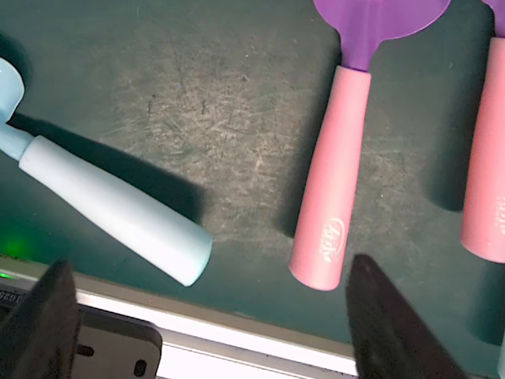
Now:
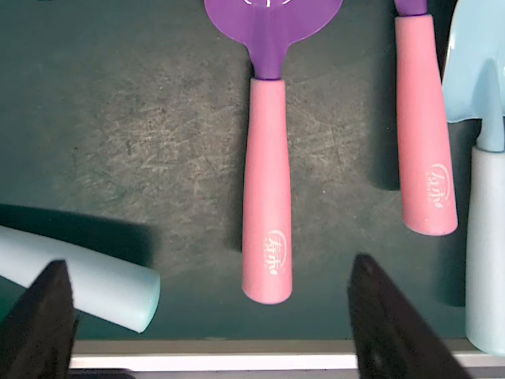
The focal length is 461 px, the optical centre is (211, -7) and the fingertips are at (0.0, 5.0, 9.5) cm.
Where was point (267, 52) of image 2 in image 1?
[359, 43]
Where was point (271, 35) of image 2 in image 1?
[366, 27]
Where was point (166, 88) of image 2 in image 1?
[252, 57]
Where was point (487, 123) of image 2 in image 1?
out of view
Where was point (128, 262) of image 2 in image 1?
[183, 217]
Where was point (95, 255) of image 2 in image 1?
[154, 202]
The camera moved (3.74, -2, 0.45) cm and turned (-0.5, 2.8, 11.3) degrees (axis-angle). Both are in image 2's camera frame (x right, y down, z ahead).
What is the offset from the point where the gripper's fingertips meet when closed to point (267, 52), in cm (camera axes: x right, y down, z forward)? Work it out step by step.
Match in image 1: (359, 43)
Lens distortion: small
Without the rotation = (359, 43) rotated by (0.5, -2.8, -11.3) degrees = (341, 11)
Parallax in x = 341 - 267 = 74 px
Pixels from centre = 341 - 211 = 130 px
Depth = (focal length × move right - pixels from centre × move ahead) / parallax = (461 × 3.74 - 130 × 0.45) / 74 = (1724.14 - 58.5) / 74 = 1665.64 / 74 = 22.5 cm
Right of the camera ≈ 2.7 cm
Down from the camera ≈ 2.7 cm
Offset = (right, down, depth) - fingertips = (2.7, 2.7, 22.5) - (0.0, 5.0, 9.5) = (2.7, -2.3, 13.0) cm
Is that point where the fingertips would close? no
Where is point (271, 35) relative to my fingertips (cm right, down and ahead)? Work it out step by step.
Match in image 1: (366, 27)
Lens distortion: small
Without the rotation = (366, 27) rotated by (0.5, -2.8, -11.3) degrees = (345, -6)
Parallax in x = 345 - 271 = 74 px
Pixels from centre = 345 - 211 = 134 px
Depth = (focal length × move right - pixels from centre × move ahead) / parallax = (461 × 3.74 - 134 × 0.45) / 74 = (1724.14 - 60.3) / 74 = 1663.84 / 74 = 22.5 cm
Right of the camera = (x - centre x) × depth / focal length = (271 - 211) × 22.5 / 461 = 2.9 cm
Down from the camera = (y - centre y) × depth / focal length = (35 - (-7)) × 22.5 / 461 = 2.0 cm
Offset = (right, down, depth) - fingertips = (2.9, 2.0, 22.5) - (0.0, 5.0, 9.5) = (2.9, -3.0, 13.0) cm
Is that point where the fingertips would close? no
